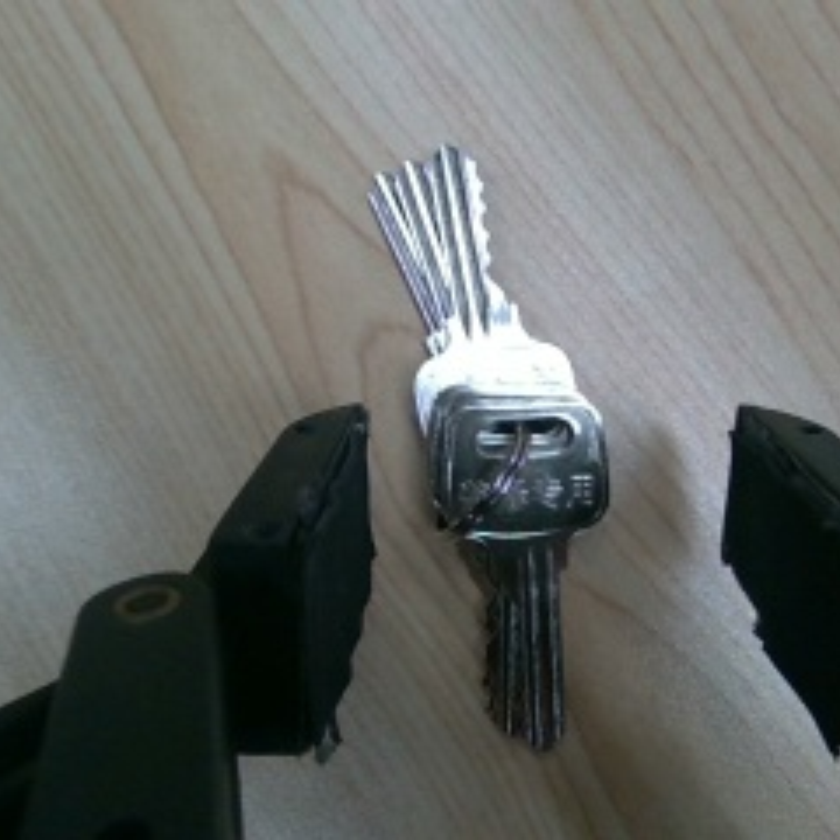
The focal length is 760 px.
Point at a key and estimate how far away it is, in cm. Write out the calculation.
Position in the image: (509, 425)
Edge pixels: (452, 150), (563, 677)
Span in pixels = √((563 − 452)² + (677 − 150)²) = 539 px
Physical span ≈ 8.4 cm
Distance = focal length × physical span ÷ span in pixels = 760 × 8.4 ÷ 539 = 11.8 cm
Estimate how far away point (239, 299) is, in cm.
12.0
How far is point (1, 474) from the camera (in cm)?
11.7
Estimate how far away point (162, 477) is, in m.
0.118
